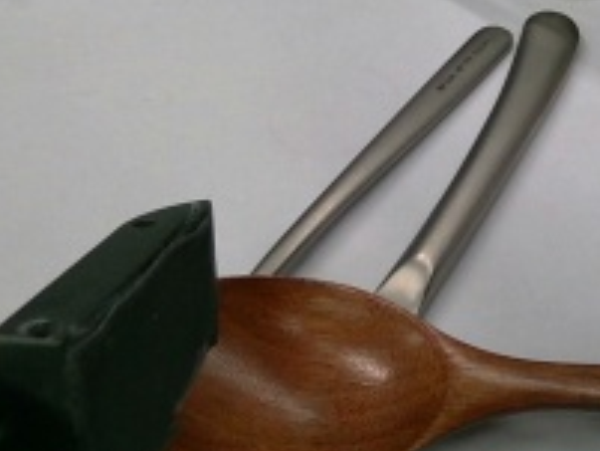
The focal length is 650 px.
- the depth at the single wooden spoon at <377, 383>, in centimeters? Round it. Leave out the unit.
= 12
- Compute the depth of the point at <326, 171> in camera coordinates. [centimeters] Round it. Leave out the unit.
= 18
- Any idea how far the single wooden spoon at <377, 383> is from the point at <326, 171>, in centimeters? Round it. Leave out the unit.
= 7
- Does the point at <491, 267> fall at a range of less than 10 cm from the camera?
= No.
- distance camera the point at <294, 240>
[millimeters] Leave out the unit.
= 161
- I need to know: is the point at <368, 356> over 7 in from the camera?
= No.
